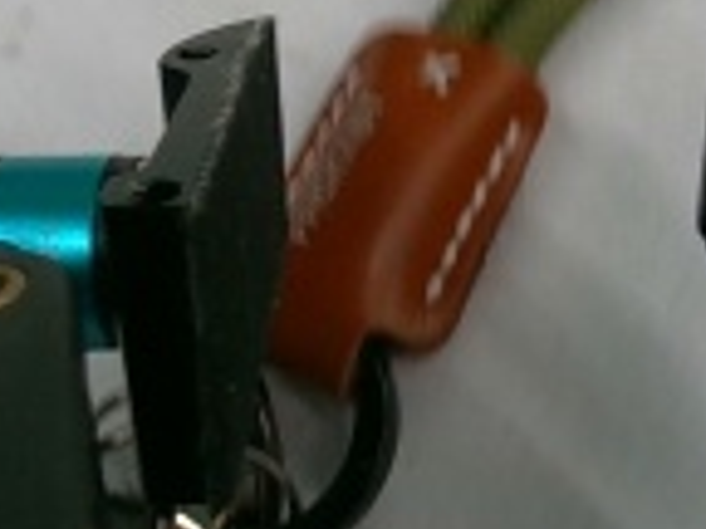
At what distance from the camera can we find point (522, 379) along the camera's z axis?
4.53 inches

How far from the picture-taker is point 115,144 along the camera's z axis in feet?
0.424

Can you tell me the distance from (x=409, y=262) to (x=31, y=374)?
56mm

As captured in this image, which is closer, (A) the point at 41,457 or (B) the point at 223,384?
(A) the point at 41,457

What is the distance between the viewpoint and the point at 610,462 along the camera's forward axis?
111mm

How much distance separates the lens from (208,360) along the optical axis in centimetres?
7.8

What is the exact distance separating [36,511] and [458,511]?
0.208ft

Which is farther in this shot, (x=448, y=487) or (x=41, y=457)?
(x=448, y=487)

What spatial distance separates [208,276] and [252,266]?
1.3cm

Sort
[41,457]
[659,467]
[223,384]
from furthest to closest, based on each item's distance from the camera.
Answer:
1. [659,467]
2. [223,384]
3. [41,457]

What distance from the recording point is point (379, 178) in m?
0.113

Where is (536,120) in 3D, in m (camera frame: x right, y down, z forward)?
(0.021, -0.016, 0.119)

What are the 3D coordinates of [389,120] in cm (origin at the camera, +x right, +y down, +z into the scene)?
(0.4, -1.6, 11.3)

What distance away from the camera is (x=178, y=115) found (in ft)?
0.280

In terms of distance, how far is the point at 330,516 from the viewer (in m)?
0.111

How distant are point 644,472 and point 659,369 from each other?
0.011 m

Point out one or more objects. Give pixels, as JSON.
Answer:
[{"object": "black ring", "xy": [355, 477]}]

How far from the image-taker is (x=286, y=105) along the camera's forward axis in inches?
5.00
